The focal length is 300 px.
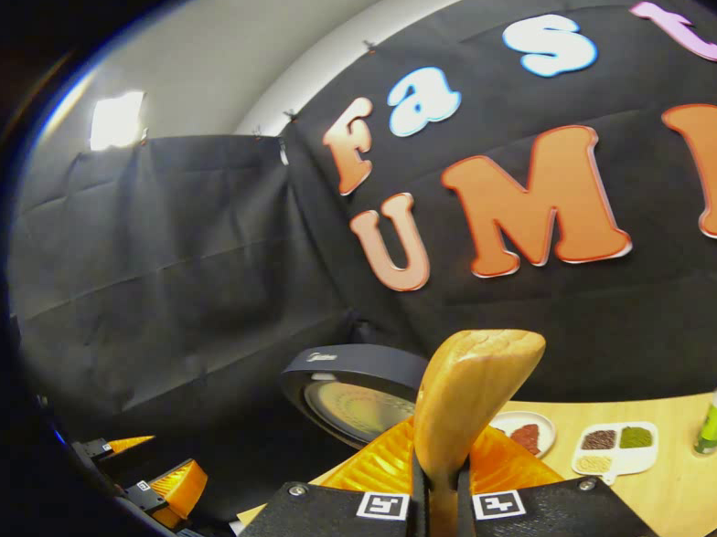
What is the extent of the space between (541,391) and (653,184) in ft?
1.92

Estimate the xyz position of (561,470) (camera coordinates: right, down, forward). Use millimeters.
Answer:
(305, 389, 282)

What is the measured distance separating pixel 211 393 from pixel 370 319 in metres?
0.68

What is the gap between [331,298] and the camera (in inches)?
42.87

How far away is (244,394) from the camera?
0.94 m

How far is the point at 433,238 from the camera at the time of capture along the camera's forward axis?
0.68 metres

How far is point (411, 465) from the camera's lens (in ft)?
0.28

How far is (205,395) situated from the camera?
85.8 centimetres

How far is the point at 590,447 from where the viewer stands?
28.9 cm

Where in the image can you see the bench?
(700, 487)

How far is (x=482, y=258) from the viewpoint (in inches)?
23.41

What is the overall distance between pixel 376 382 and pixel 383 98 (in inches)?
31.41

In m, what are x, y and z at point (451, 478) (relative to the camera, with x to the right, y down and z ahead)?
(0.028, 0.089, 0.079)

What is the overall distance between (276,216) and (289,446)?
1.07 m

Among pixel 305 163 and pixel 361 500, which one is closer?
pixel 361 500

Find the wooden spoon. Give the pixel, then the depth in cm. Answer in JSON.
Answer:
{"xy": [460, 405], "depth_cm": 7.5}

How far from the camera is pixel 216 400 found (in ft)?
2.88

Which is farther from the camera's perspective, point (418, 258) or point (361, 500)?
point (418, 258)

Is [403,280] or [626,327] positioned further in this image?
[403,280]
